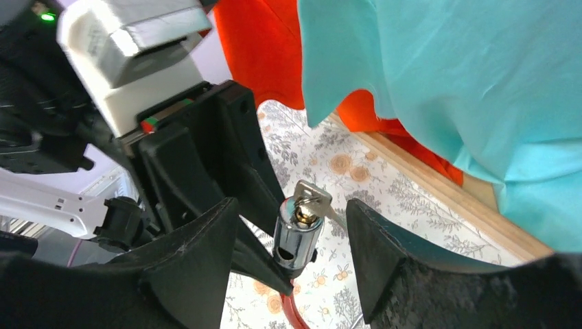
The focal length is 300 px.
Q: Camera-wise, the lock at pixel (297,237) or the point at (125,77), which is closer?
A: the point at (125,77)
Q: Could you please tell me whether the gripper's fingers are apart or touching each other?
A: The gripper's fingers are apart.
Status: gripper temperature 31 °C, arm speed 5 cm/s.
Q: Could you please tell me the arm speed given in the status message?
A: 5 cm/s
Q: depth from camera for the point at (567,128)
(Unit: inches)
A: Depth: 13.1 inches.
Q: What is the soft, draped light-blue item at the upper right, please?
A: It is a piece of light-blue or teal fabric.
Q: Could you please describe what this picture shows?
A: A dark two-fingered gripper is positioned around a shiny metal cylinder, with black equipment on the left, a patterned surface beneath, and colourful fabric at the top right.
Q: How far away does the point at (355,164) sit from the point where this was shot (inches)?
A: Looks like 20.3 inches.
